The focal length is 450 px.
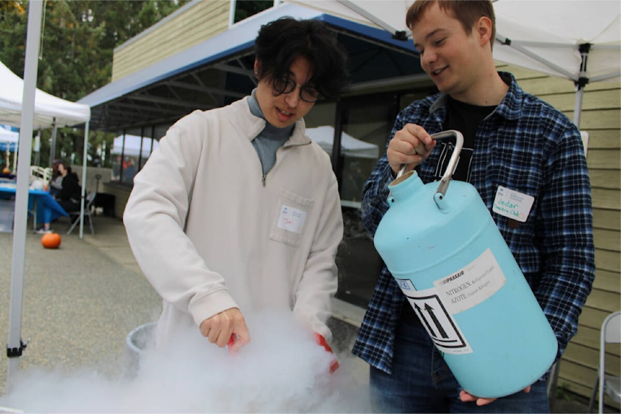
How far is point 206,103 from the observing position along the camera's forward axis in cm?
555

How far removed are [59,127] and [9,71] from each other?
10.1 inches

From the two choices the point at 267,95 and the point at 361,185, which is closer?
the point at 267,95

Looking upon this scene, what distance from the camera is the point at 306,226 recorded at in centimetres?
134

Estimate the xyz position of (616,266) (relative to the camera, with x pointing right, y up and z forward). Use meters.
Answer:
(2.18, -0.43, 3.17)

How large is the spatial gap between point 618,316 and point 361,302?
8.42 feet

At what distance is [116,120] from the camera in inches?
112

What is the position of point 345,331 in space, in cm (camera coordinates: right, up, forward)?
(28, -99, 355)

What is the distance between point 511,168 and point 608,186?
2630 millimetres

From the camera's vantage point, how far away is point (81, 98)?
64.9 inches

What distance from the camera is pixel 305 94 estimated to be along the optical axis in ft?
4.08

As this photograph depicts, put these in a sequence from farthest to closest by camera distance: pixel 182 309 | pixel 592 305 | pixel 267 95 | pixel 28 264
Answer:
pixel 592 305 → pixel 28 264 → pixel 267 95 → pixel 182 309

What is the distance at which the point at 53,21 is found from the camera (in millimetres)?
1347

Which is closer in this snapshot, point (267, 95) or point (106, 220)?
point (267, 95)

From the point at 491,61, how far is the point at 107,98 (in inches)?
91.0

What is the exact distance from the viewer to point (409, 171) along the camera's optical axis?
1053 mm

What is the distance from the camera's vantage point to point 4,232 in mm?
1324

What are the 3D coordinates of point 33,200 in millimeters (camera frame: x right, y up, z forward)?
(-1014, 22, 1629)

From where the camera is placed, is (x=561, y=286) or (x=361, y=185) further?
(x=361, y=185)

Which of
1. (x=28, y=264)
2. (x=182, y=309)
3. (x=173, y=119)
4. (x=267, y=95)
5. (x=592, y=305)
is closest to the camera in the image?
(x=182, y=309)

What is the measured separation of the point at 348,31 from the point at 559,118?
82.1 inches

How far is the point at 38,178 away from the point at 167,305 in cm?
66

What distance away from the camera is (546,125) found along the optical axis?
114cm
